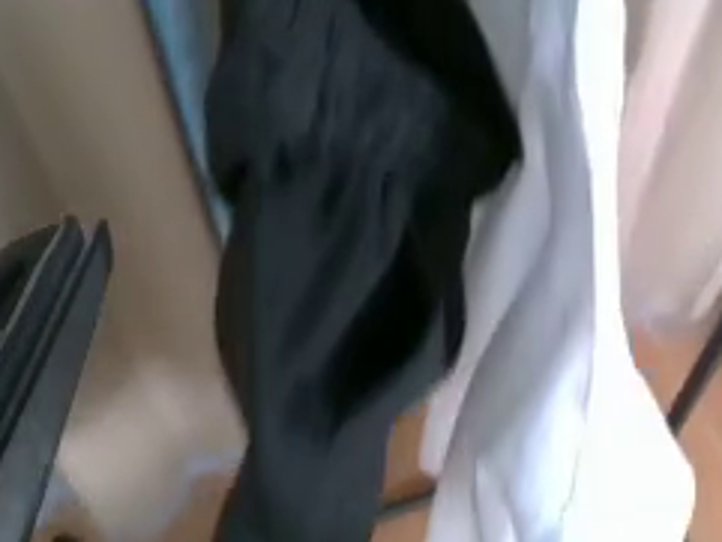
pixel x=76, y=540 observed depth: 126.7 centimetres
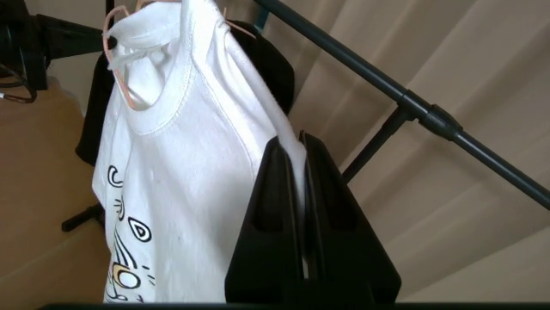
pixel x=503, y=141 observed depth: 51.4 centimetres
